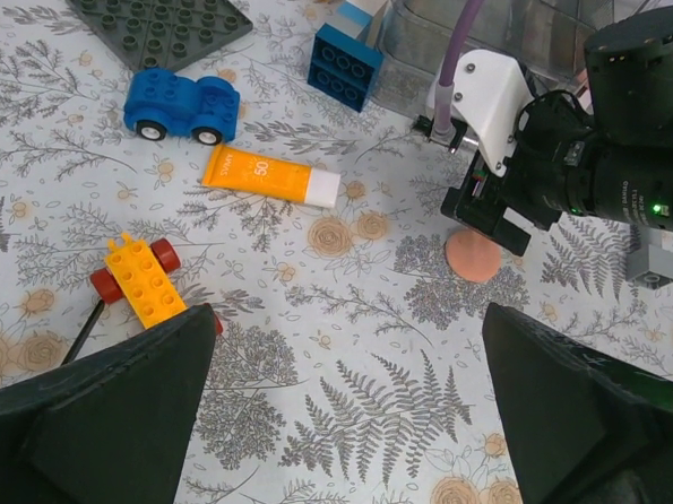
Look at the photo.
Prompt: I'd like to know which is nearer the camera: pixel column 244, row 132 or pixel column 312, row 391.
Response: pixel column 312, row 391

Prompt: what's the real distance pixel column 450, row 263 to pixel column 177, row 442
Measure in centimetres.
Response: 35.1

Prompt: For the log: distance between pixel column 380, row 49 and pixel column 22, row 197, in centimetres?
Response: 33.5

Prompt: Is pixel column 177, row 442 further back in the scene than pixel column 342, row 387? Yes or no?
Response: no

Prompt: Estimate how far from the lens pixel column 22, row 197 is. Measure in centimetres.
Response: 40.1

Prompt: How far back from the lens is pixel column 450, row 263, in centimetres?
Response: 44.0

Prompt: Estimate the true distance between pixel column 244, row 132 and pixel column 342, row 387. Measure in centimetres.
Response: 25.0

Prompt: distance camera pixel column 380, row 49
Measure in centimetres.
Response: 45.5

